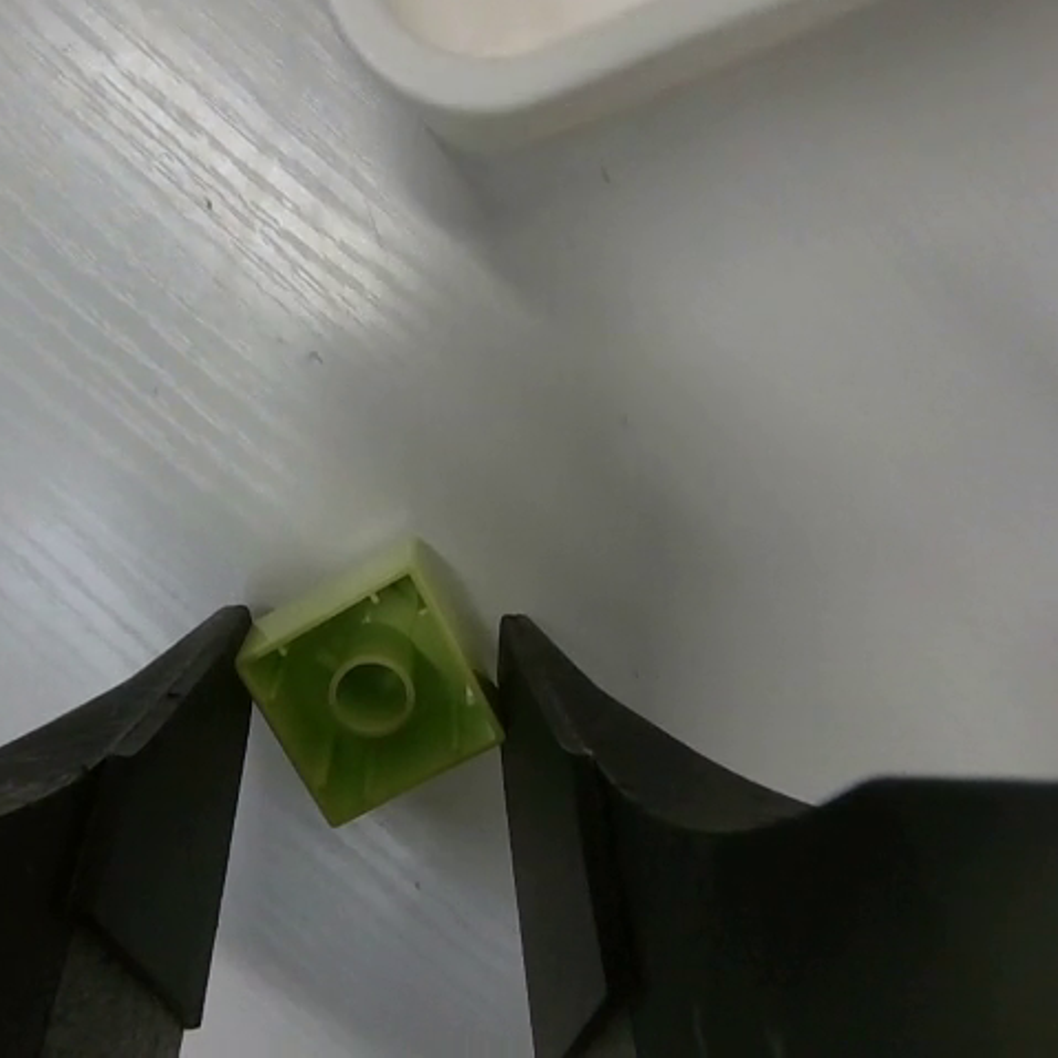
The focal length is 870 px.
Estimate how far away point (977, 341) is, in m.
0.140
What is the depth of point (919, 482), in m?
0.144
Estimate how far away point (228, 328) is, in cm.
14.0
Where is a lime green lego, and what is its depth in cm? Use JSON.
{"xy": [356, 672], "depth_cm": 13.0}
